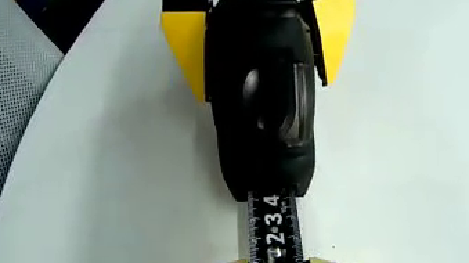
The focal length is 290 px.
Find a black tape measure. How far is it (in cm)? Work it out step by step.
Position in the image: (276, 240)
Edge pixels: (250, 241), (300, 238)
Size in the image = √((300 − 250)² + (241 − 238)²) = 50 px
Real size ≈ 2.2 cm
Distance = focal length × real size / size in the image = 290 × 2.2 / 50 = 12.8 cm
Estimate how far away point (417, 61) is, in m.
0.227
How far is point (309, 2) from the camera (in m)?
0.124
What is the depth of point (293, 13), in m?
0.112
